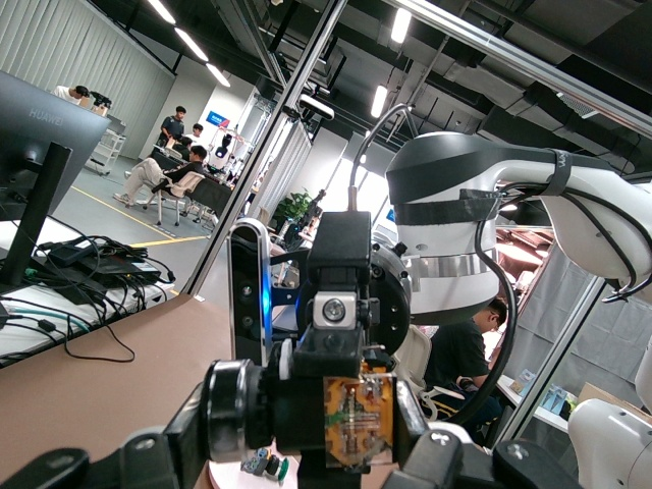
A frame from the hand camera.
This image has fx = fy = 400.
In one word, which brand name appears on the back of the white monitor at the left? HUAWEI, although the monitor is black.
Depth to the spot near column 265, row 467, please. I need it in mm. 706 millimeters
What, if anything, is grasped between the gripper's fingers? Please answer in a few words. Nothing evident.
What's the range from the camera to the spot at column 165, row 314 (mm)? 1135 millimeters
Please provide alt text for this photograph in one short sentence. A robot's wrist camera looks out over a workshop-style office with a white robotic arm, cluttered cables and several people in the background.
